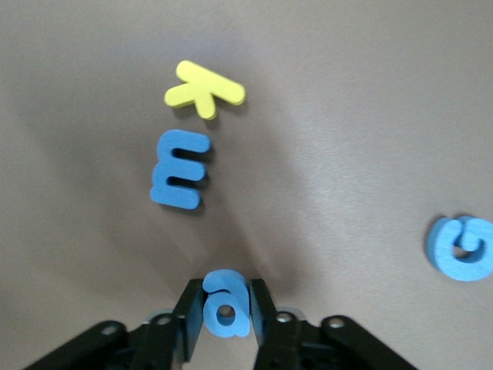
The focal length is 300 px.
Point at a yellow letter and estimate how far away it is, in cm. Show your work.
Position in the image: (205, 89)
Edge pixels: (197, 113), (215, 73)
Size in the image = sqrt((215 - 197)**2 + (113 - 73)**2) = 44 px
Physical size ~ 2.0 cm
Depth = focal length * physical size / size in the image = 300 * 2.0 / 44 = 13.6 cm
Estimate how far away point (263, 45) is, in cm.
14.2
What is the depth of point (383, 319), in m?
0.15
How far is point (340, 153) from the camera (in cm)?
14.6
